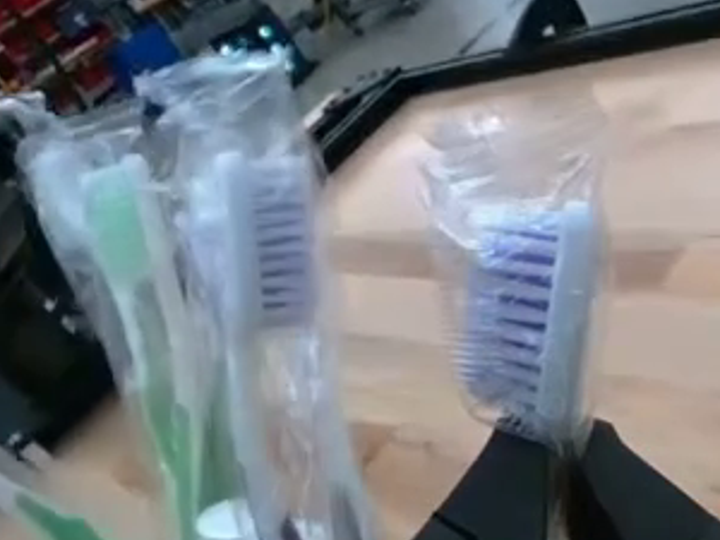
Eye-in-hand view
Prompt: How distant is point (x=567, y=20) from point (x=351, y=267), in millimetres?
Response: Just about 276 mm.

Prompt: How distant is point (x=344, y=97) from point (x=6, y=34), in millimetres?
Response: Just about 5758 mm.

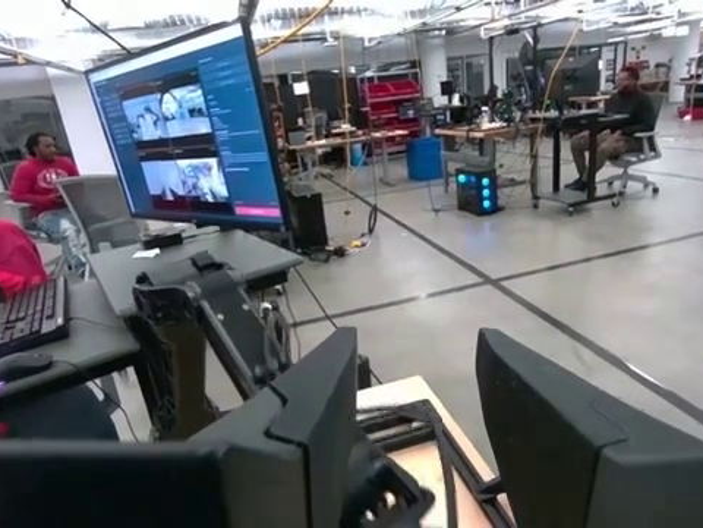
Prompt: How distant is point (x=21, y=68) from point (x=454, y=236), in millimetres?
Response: Just about 4745 mm.

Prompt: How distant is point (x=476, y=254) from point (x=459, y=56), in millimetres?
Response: Just about 3168 mm.

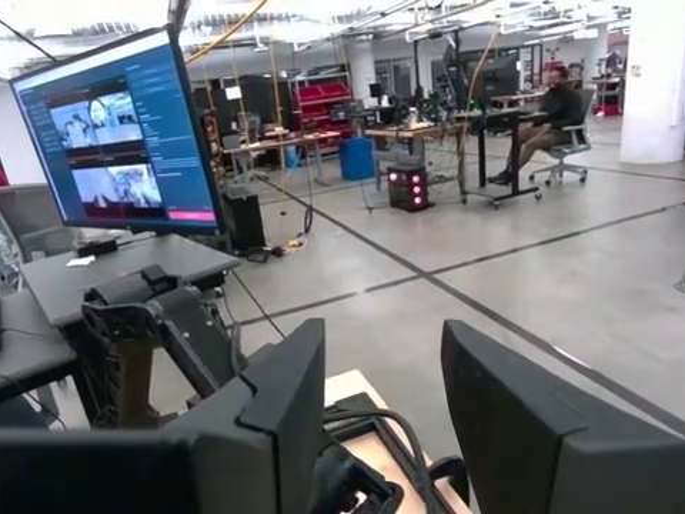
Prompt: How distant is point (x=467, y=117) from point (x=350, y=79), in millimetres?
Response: Just about 1802 mm.

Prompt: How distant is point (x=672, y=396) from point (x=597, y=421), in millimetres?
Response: Just about 2496 mm.

